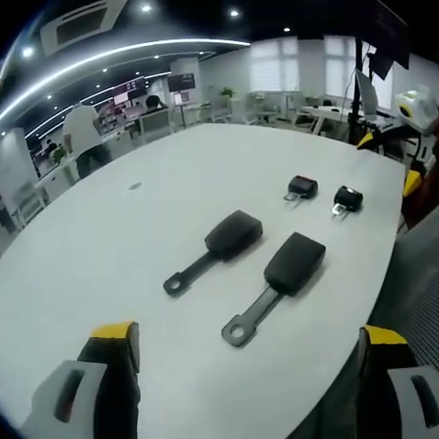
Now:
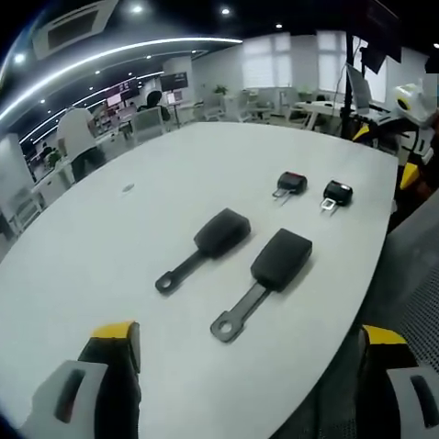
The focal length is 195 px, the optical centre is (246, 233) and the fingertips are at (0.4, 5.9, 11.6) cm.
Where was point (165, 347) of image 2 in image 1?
[173, 350]
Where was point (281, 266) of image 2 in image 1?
[294, 270]
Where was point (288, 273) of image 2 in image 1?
[302, 277]
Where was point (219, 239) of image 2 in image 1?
[230, 241]
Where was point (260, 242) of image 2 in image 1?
[273, 245]
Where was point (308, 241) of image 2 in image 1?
[321, 245]
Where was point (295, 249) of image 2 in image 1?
[308, 253]
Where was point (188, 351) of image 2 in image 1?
[197, 355]
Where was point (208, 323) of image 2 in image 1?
[219, 327]
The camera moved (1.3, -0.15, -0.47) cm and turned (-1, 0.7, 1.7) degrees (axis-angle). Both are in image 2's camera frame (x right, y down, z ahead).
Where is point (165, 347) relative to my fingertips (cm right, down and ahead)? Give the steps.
In image 1: (173, 350)
Lens distortion: too large to triangulate
Estimated depth ≈ 16.9 cm
Right of the camera ≈ -8.6 cm
Down from the camera ≈ 12.2 cm
From the fingertips = (right, down, depth) - fingertips = (-8.6, 12.2, 16.9) - (0.4, 5.9, 11.6) = (-9.0, 6.3, 5.3) cm
Is that point where the fingertips would close? no
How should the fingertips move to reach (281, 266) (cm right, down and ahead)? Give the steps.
In image 1: (294, 270)
Lens distortion: too large to triangulate
Estimated depth ≈ 21.5 cm
Right of the camera ≈ 3.9 cm
Down from the camera ≈ 3.8 cm
From the fingertips = (right, down, depth) - fingertips = (3.9, 3.8, 21.5) - (0.4, 5.9, 11.6) = (3.5, -2.1, 9.9) cm
Is that point where the fingertips would close? no
